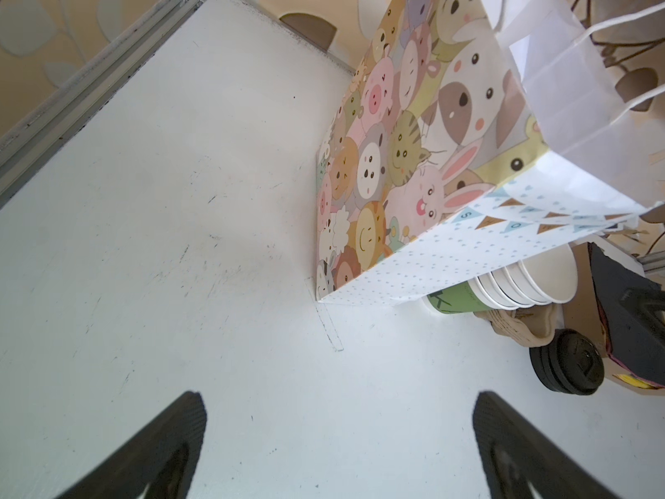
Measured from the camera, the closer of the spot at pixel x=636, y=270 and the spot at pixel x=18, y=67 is the spot at pixel x=18, y=67.
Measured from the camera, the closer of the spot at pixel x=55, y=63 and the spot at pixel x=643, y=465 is the spot at pixel x=55, y=63.
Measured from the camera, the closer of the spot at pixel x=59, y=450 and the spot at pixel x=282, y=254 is the spot at pixel x=59, y=450.
